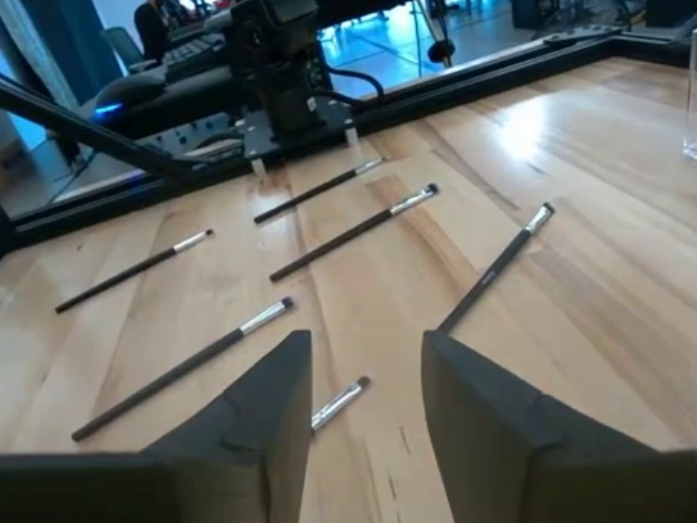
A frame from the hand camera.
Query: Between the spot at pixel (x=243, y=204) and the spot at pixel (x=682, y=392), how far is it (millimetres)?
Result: 375 mm or so.
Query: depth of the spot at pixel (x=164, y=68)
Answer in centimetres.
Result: 89.9 cm.
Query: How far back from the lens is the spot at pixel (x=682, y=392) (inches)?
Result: That's 7.6 in.
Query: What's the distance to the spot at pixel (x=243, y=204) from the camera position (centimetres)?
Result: I'd estimate 47.2 cm.
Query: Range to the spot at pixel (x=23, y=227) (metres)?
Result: The spot at pixel (x=23, y=227) sits about 0.540 m away.
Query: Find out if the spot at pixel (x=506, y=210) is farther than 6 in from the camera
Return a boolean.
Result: True
